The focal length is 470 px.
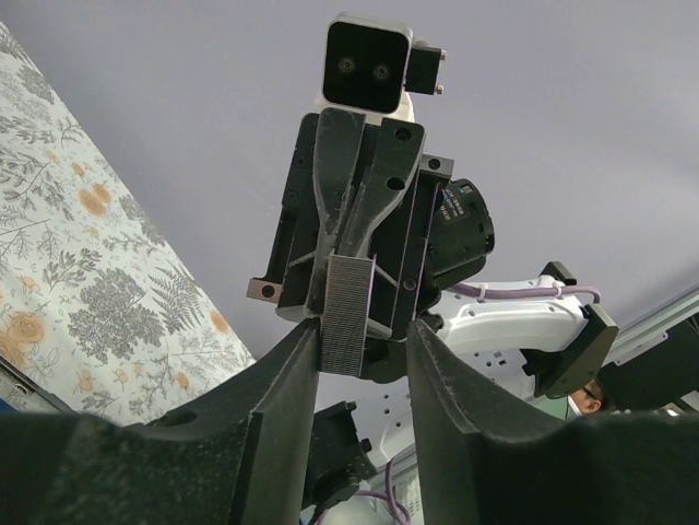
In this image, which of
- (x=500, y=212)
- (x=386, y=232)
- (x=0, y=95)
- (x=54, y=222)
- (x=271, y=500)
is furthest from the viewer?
(x=500, y=212)

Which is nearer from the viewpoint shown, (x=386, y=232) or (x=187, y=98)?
(x=386, y=232)

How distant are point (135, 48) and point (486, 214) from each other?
65.4cm

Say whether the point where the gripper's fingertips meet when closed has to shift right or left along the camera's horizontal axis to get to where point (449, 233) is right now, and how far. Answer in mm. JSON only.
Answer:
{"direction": "right", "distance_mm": 59}

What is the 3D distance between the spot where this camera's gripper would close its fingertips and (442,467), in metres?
0.07

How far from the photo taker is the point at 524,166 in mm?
744

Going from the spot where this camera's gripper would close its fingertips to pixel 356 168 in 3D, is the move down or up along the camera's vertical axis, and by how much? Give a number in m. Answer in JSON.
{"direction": "up", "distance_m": 0.062}

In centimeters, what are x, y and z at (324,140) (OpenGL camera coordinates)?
(-1.1, 5.5, -21.3)

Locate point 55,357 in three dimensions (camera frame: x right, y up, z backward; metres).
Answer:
(-0.250, -0.081, -0.408)

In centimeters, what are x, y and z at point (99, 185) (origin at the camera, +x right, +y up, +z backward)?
(-33.2, 10.3, -64.0)

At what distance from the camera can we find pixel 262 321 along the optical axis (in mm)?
815

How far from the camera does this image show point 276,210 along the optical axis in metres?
0.77

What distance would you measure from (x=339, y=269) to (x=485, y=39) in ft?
2.24

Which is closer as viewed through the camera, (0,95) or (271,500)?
(271,500)

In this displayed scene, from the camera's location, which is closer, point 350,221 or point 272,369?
point 272,369

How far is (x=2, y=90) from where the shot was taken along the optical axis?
22.33 inches

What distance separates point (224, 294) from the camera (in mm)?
804

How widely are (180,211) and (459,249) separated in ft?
1.92

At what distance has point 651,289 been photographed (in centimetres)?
79.5

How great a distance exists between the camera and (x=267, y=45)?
71.5cm

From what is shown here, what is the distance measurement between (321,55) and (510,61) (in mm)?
287

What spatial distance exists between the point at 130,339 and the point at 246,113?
394 millimetres

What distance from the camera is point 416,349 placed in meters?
0.12

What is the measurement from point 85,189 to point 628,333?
878mm

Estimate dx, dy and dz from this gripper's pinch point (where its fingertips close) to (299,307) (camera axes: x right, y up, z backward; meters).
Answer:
(-0.026, 0.001, -0.050)

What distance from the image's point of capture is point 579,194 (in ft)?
2.47

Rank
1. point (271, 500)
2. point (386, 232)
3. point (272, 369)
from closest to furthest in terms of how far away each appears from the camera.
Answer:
point (271, 500)
point (272, 369)
point (386, 232)
